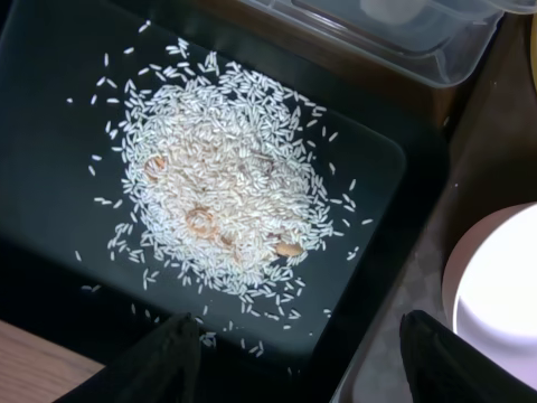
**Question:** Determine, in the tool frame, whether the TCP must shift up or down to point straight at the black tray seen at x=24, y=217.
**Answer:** down

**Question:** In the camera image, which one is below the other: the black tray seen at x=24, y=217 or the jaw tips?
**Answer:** the jaw tips

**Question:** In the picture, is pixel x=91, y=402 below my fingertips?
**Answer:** yes

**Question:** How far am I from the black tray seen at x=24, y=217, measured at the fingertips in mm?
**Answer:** 210

